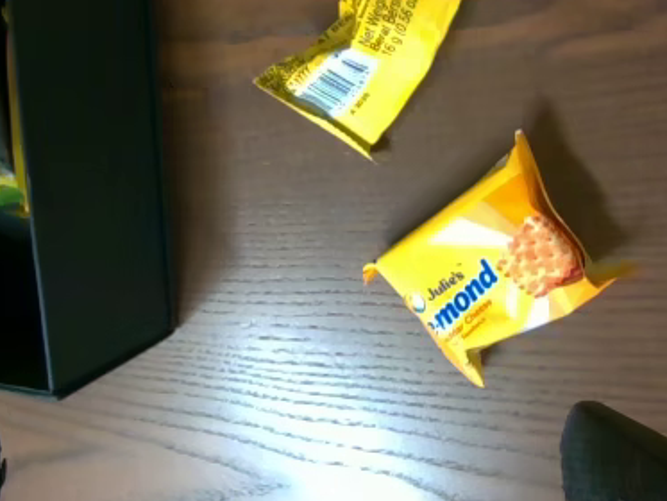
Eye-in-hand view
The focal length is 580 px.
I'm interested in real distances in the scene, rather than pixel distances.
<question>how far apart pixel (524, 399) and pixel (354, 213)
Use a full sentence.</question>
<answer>From pixel (524, 399) to pixel (354, 213) it is 3.8 in.</answer>
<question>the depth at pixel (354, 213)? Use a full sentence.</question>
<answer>The depth of pixel (354, 213) is 9.4 in.</answer>
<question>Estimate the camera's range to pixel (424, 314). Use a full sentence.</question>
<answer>Pixel (424, 314) has a depth from the camera of 8.4 in.</answer>
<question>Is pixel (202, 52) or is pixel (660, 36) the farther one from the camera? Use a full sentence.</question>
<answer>Comparing pixel (202, 52) with pixel (660, 36), the object at greater depth is pixel (202, 52).</answer>
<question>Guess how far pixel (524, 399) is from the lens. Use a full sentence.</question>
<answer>The camera's distance to pixel (524, 399) comes out to 9.2 in.</answer>
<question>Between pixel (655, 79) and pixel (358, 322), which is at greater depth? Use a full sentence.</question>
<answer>Of the pair pixel (655, 79) and pixel (358, 322), the one farther out is pixel (358, 322).</answer>
